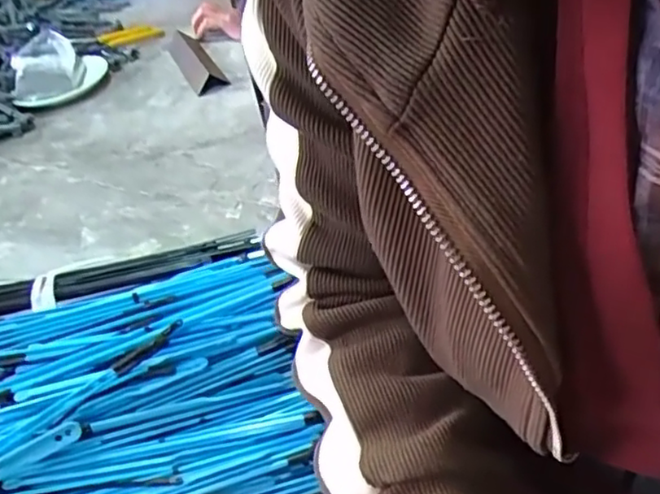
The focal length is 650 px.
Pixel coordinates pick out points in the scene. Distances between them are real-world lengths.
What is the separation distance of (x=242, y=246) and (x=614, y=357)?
1.307 ft

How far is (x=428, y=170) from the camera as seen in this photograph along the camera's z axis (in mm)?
192

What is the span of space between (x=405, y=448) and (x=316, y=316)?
0.266 feet

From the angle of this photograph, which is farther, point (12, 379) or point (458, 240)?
point (12, 379)

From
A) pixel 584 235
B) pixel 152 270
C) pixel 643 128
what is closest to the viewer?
pixel 643 128

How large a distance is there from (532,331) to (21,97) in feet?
3.11

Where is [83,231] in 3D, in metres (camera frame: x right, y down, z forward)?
(-0.263, -0.017, 0.696)

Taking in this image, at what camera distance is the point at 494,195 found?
0.609ft

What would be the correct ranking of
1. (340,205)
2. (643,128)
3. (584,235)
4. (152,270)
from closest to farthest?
(643,128)
(584,235)
(340,205)
(152,270)

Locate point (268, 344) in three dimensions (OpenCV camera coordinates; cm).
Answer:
(-3.9, 6.3, 42.2)

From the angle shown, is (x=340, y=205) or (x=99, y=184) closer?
(x=340, y=205)

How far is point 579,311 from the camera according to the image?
0.20 m

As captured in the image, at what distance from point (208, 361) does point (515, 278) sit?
26.9cm

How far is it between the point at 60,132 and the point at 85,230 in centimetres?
27.4

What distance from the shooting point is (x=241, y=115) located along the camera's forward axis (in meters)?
0.86

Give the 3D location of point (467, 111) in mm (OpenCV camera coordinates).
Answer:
(39, -38, 185)

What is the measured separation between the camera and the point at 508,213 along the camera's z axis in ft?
0.61

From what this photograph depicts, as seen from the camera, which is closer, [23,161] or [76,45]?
[23,161]

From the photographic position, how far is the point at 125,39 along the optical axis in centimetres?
114.7

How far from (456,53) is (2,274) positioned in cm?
60.2

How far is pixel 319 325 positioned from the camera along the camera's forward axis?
1.053 feet

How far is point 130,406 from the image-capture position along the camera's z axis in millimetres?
397

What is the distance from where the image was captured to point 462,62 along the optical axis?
0.18m
